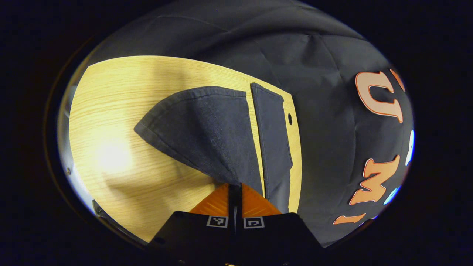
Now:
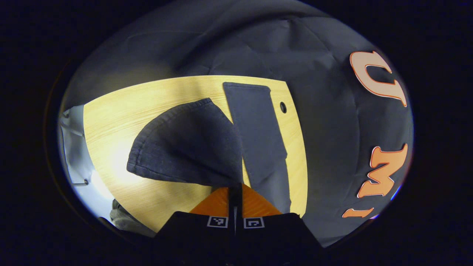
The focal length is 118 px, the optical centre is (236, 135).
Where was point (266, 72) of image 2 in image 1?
[275, 82]
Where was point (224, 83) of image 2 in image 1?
[252, 84]
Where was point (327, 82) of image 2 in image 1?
[331, 99]
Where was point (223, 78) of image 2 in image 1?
[250, 78]
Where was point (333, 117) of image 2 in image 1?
[332, 132]
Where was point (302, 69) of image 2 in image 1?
[310, 85]
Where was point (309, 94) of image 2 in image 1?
[312, 109]
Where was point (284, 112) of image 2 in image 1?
[291, 124]
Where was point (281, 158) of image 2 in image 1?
[287, 168]
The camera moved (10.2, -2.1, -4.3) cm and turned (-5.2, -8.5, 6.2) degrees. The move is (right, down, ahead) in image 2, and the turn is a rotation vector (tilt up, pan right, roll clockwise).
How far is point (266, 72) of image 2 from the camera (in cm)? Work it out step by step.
In image 1: (275, 82)
Lens distortion: too large to triangulate
Depth: about 64.3 cm
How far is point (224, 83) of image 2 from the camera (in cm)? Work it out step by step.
In image 1: (252, 84)
Lens distortion: too large to triangulate
Depth: about 31.6 cm
